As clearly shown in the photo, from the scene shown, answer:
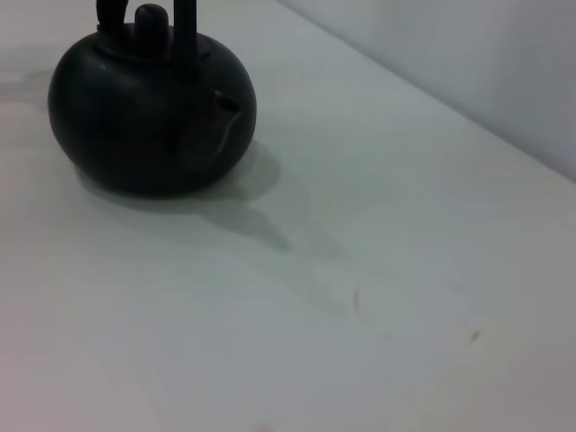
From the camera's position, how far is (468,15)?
20.70 inches

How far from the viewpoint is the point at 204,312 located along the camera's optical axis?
314 mm

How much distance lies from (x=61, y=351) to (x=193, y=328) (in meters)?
0.061

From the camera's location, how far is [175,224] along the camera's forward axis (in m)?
0.377

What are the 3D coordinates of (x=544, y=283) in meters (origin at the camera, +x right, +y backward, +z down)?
(0.145, -0.357, 0.038)

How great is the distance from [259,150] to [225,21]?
325mm

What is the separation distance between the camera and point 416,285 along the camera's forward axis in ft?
1.135

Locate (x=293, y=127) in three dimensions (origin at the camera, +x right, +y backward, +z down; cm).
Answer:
(0.5, -50.8, -7.3)

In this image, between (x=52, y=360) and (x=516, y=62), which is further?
(x=516, y=62)

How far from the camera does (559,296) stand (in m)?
0.348

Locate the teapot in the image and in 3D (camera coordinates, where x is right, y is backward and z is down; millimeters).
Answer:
(152, 115), at (-76, -350, -56)

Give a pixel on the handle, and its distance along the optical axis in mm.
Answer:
[184, 3], 342 mm

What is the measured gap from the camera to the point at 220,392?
0.891 feet

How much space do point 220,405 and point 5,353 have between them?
0.101 meters

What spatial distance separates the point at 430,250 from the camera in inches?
14.77

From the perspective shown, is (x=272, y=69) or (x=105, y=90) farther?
(x=272, y=69)

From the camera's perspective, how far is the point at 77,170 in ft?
1.384

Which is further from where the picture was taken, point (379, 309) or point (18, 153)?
point (18, 153)

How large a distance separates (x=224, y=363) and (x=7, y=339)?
0.330ft
